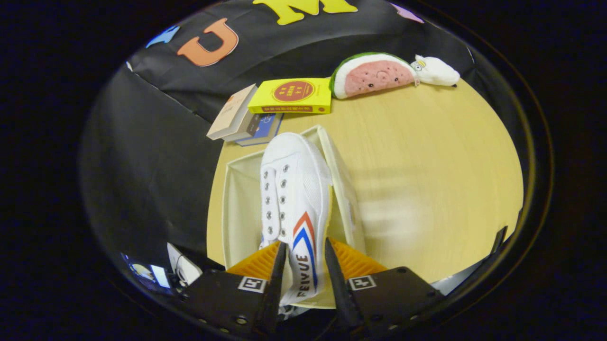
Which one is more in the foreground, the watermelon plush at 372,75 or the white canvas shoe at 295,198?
white canvas shoe

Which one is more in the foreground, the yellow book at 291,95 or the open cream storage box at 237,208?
open cream storage box

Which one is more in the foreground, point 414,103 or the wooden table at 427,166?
wooden table at 427,166

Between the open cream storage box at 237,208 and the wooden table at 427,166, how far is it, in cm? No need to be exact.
41

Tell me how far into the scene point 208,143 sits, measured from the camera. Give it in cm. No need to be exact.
85

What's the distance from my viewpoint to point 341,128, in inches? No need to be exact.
16

